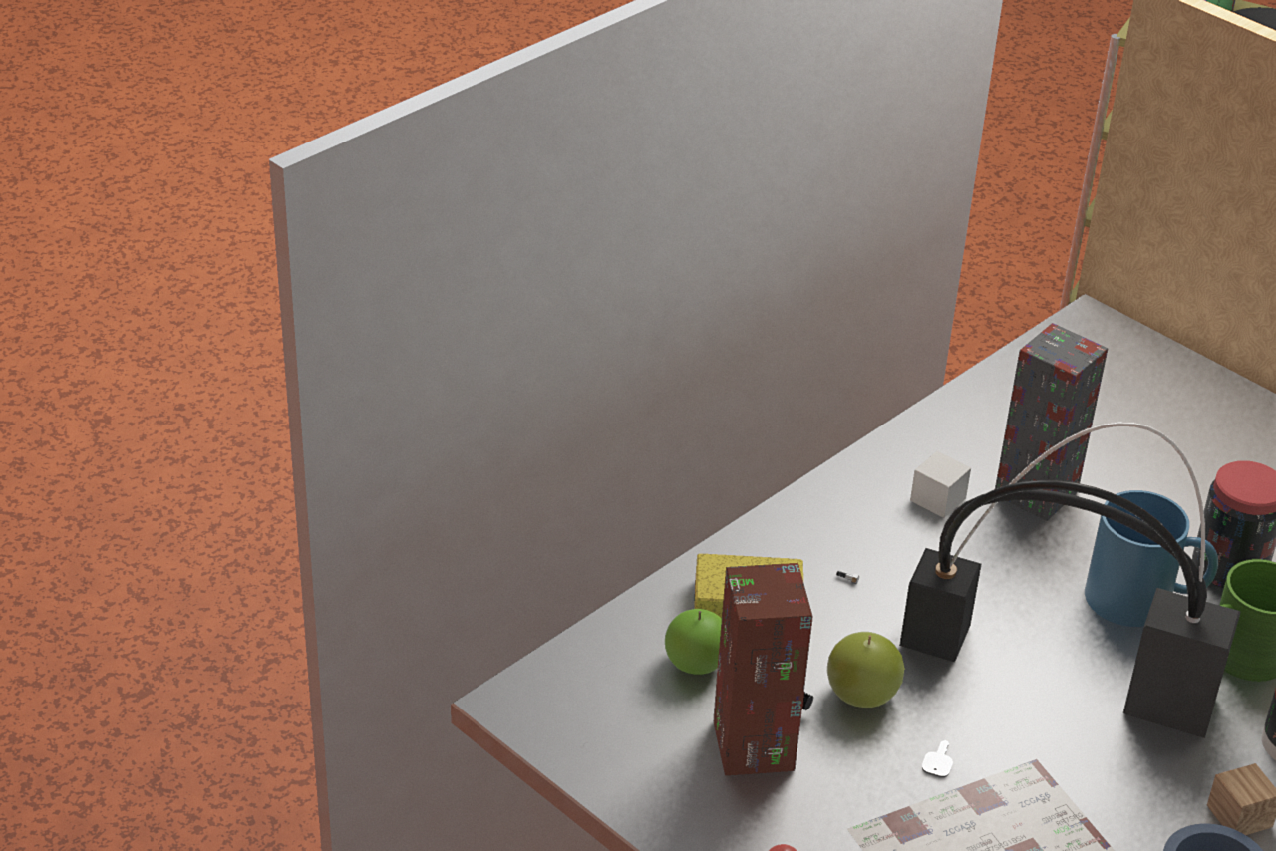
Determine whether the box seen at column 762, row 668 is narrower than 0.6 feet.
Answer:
yes
